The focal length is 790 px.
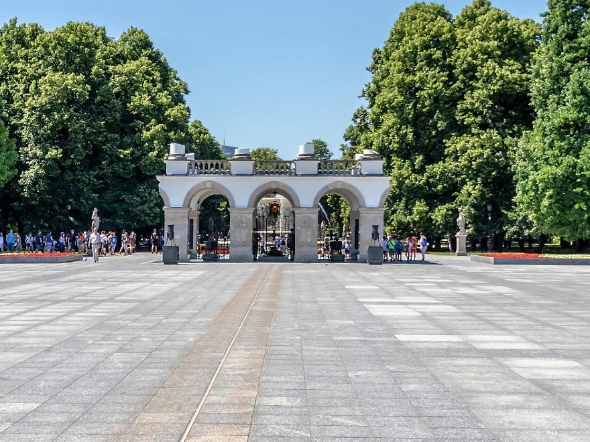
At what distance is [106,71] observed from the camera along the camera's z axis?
60106mm

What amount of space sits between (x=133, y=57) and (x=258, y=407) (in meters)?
60.0

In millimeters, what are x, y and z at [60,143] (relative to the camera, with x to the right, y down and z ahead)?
(-16247, -5369, 54780)

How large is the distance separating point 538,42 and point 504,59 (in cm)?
298

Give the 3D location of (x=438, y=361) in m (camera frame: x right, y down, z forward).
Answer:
(1.74, 1.71, 9.56)

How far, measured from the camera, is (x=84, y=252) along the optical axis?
53.1 meters

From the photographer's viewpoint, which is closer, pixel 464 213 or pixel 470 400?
pixel 470 400

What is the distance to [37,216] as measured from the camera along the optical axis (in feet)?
180

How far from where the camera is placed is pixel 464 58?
2103 inches

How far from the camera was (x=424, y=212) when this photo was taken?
53.0 meters

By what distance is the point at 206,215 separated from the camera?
68.8 metres

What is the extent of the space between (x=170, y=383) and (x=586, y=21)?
135 ft

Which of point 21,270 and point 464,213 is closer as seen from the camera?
point 21,270

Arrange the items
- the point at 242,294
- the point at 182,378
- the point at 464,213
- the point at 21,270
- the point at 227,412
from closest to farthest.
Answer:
1. the point at 227,412
2. the point at 182,378
3. the point at 242,294
4. the point at 21,270
5. the point at 464,213

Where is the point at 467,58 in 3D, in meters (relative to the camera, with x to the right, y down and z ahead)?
(11.64, -10.96, 53.02)

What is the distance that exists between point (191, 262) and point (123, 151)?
17962mm

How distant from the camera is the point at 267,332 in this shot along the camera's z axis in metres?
12.0

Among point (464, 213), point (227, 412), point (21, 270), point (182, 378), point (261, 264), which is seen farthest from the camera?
point (464, 213)

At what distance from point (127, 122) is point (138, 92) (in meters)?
2.43

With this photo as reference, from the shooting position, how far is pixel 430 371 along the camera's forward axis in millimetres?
8877

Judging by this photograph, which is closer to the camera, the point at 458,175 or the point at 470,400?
the point at 470,400

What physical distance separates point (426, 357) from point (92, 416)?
459 centimetres

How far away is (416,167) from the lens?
54.4m
